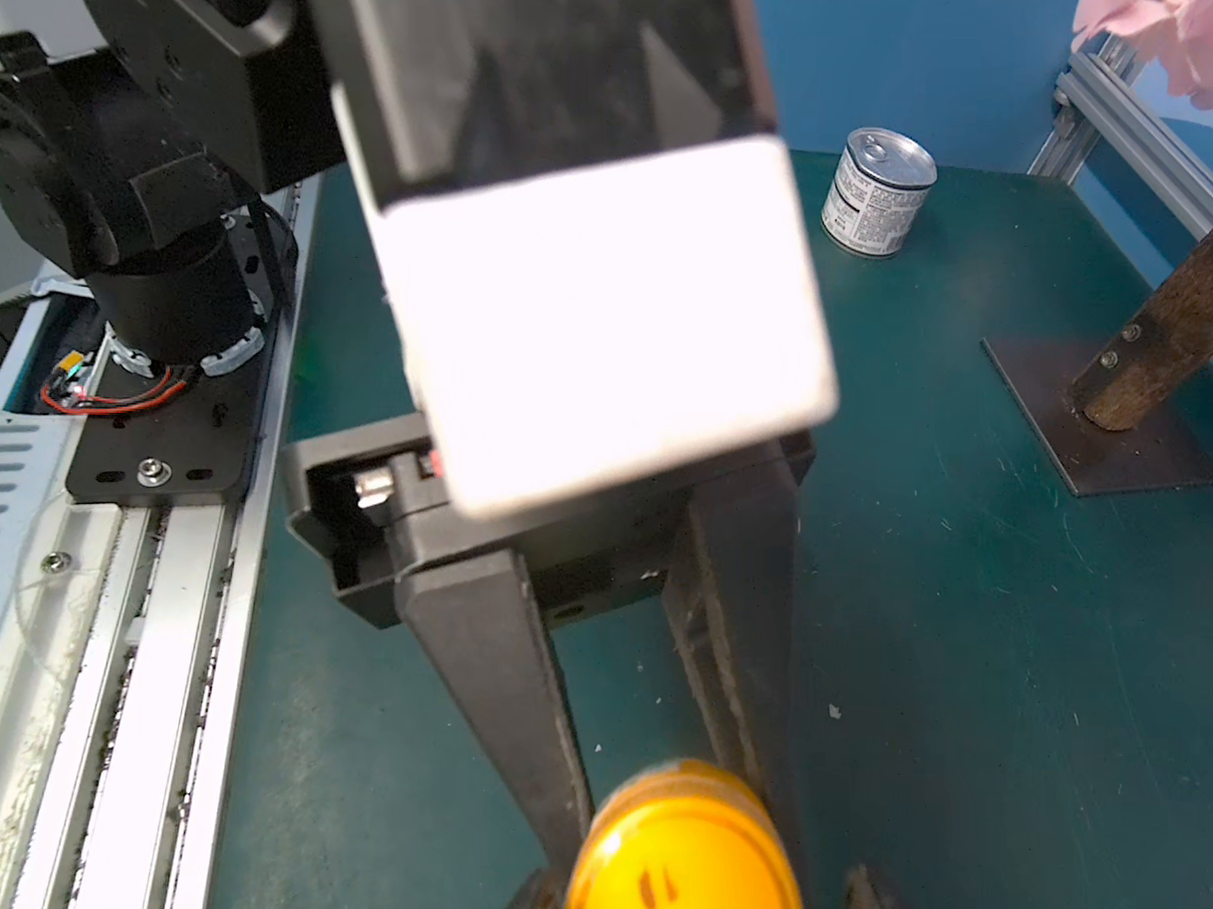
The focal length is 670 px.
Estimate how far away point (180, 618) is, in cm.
29.5
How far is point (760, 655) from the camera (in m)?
0.132
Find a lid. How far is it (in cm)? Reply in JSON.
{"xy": [680, 904], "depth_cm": 8.9}
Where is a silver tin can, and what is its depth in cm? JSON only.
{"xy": [885, 169], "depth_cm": 53.0}
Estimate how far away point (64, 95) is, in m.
0.244
